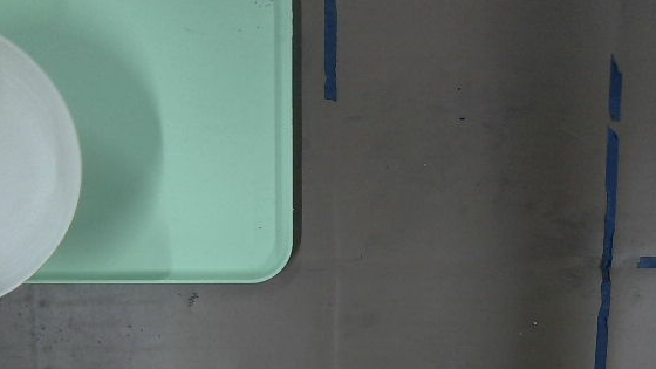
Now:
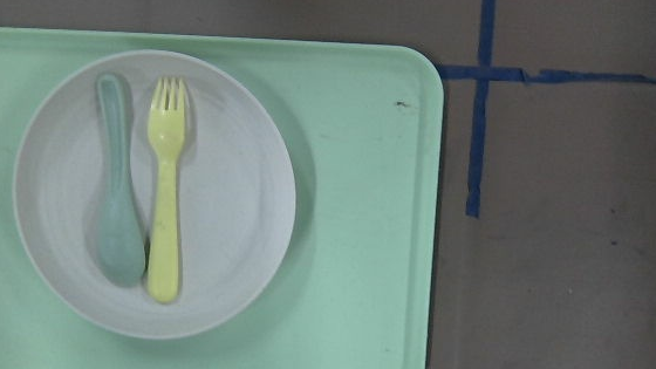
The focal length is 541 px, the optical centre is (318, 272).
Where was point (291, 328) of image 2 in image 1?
[170, 212]
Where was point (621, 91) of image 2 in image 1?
out of view
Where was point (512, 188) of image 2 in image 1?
[365, 70]
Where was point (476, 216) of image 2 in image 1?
[334, 99]
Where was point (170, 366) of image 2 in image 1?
[59, 252]
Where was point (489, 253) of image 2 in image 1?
[348, 133]
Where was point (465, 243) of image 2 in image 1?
[326, 124]
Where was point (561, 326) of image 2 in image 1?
[419, 198]
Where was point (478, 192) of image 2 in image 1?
[334, 76]
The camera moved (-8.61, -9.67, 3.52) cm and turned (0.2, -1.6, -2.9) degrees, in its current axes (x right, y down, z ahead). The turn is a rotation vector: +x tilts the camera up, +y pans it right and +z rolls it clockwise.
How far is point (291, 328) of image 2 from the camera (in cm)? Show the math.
Same point in image 1: (170, 212)
Lens distortion: small
Without the rotation = (170, 212) rotated by (-0.2, 1.6, 2.9) degrees = (189, 207)
Disparity in y = 207 - 328 = -121 px
Pixels from centre = 207 - 272 = -65 px
Depth = (focal length · move down - pixels from centre · move ahead) / disparity = (541 · (-9.67) - (-65) · 3.52) / (-121) = (-5231.47 - (-228.8)) / (-121) = -5002.67 / (-121) = 41.3 cm
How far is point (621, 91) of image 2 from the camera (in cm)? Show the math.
Same point in image 1: out of view, so can't triangulate
Depth by eye ≈ 39.5 cm
